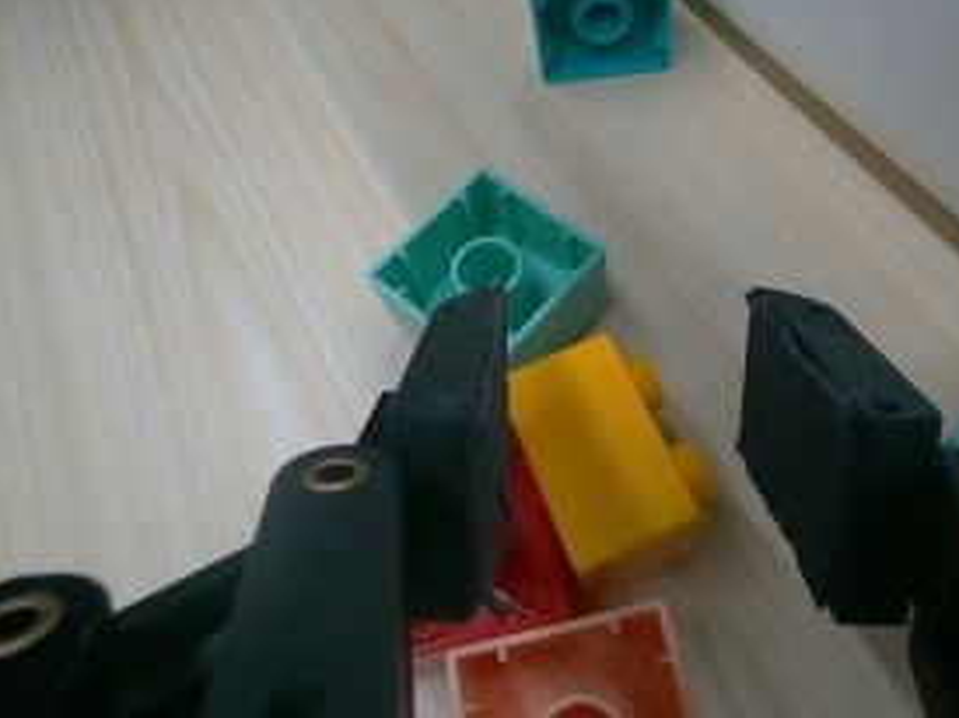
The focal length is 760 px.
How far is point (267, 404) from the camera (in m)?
0.15
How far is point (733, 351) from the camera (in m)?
0.15
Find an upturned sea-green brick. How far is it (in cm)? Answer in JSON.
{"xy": [498, 267], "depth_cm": 14.4}
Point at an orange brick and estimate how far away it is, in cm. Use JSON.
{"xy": [568, 670], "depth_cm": 10.7}
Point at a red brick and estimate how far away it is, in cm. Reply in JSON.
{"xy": [523, 565], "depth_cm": 11.5}
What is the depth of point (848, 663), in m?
0.12
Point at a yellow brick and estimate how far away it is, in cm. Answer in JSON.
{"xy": [603, 457], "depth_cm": 11.1}
